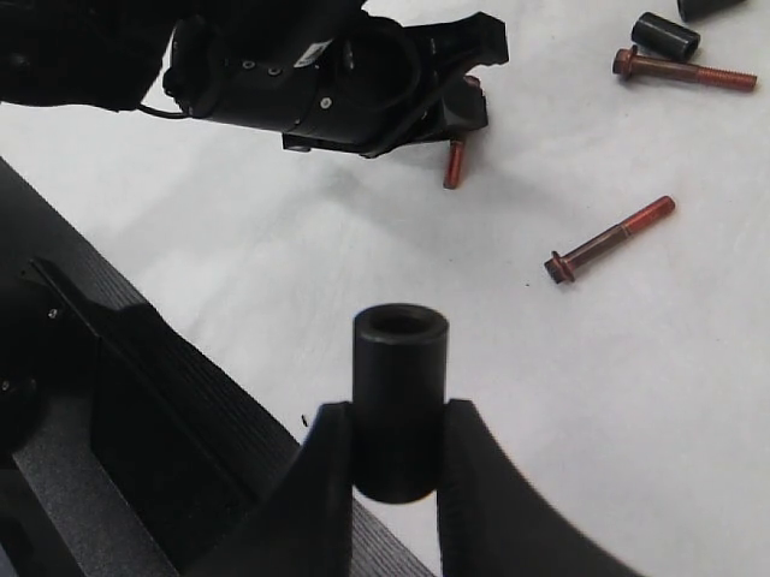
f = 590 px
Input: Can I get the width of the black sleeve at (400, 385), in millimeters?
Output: 17
